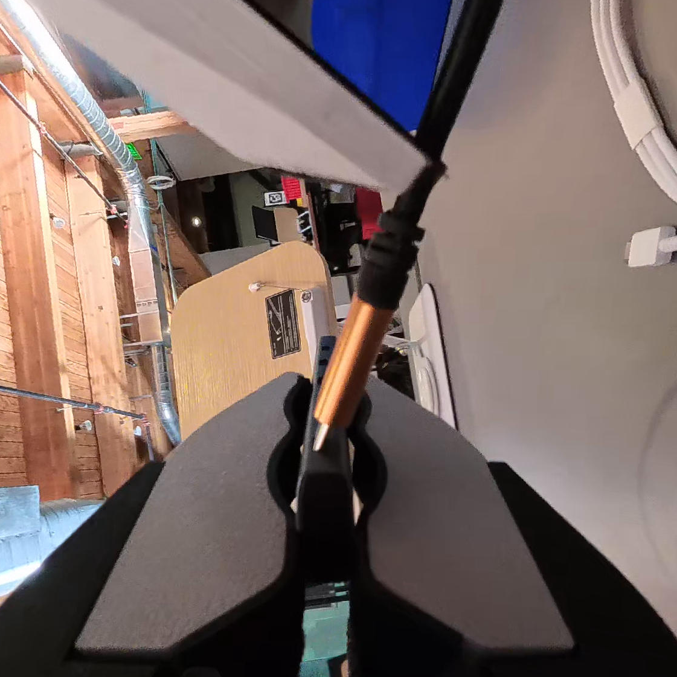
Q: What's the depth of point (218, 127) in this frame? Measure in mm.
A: about 73 mm
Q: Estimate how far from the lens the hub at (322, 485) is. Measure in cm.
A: about 7.7 cm
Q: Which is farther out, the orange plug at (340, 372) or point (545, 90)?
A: point (545, 90)
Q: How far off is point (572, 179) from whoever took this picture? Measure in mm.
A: about 234 mm
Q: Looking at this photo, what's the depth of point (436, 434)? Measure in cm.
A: about 10.0 cm
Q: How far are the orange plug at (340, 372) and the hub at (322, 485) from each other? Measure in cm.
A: about 1.9 cm
